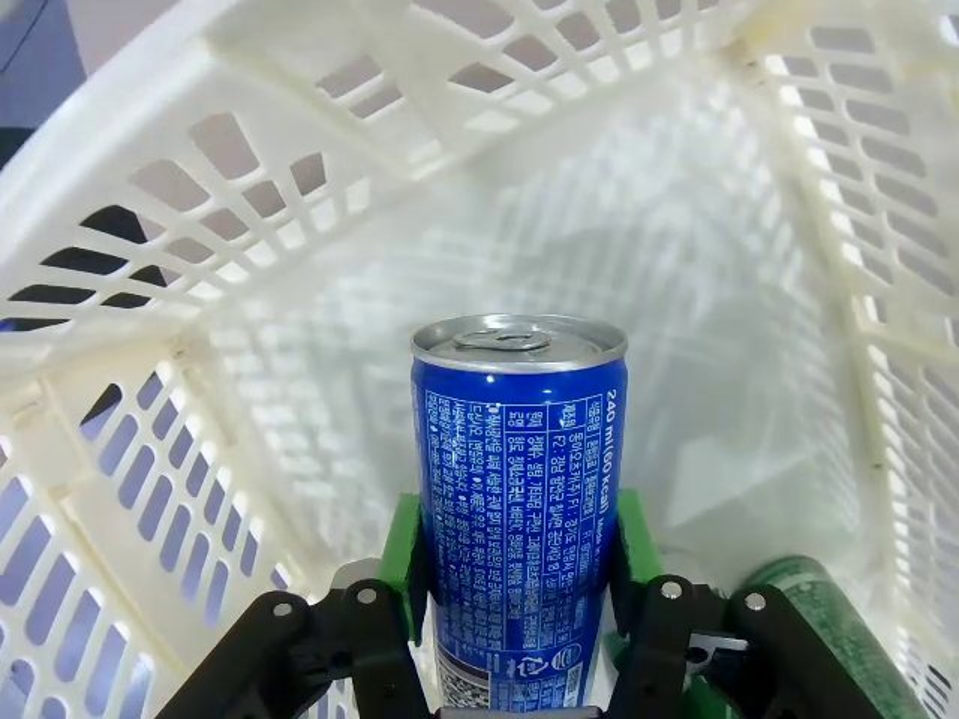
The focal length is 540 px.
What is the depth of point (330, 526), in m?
0.20
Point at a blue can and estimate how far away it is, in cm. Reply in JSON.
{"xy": [520, 505], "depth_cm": 10.9}
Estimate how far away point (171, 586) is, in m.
0.13
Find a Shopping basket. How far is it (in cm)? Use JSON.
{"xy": [182, 196], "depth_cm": 8.2}
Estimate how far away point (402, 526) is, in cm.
12.7
